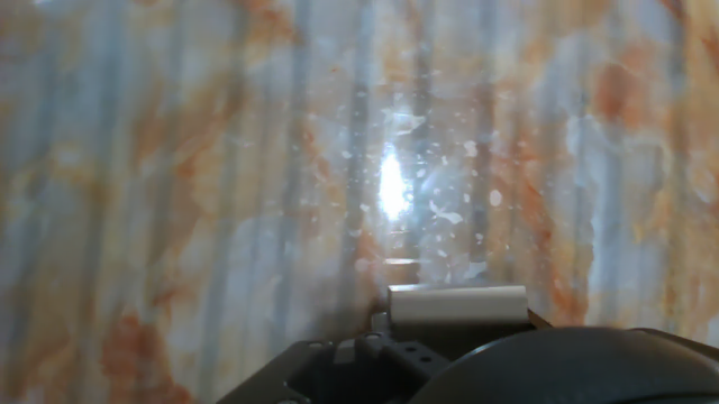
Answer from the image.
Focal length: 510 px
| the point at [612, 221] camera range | 14.1 inches. |
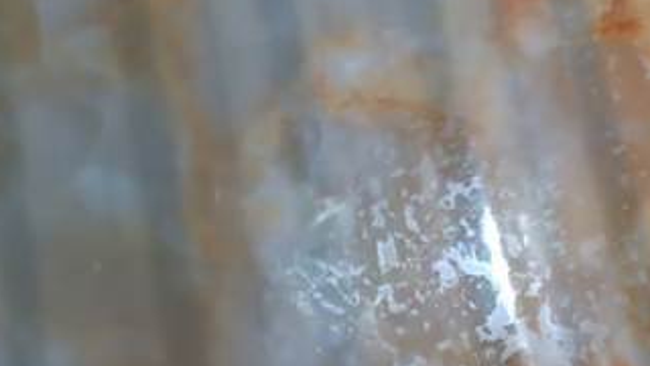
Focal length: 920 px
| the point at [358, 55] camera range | 11.4 inches. |
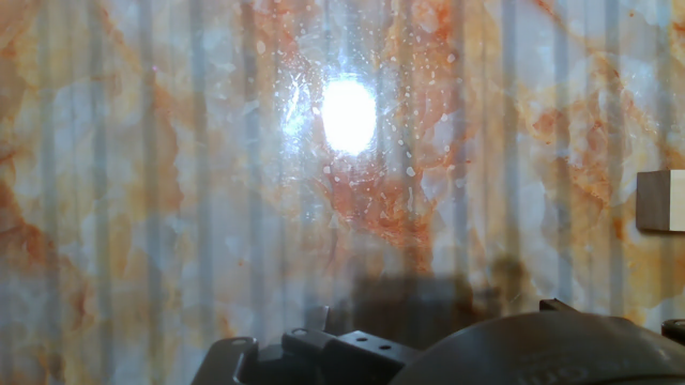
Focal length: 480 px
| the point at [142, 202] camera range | 16.9 inches. |
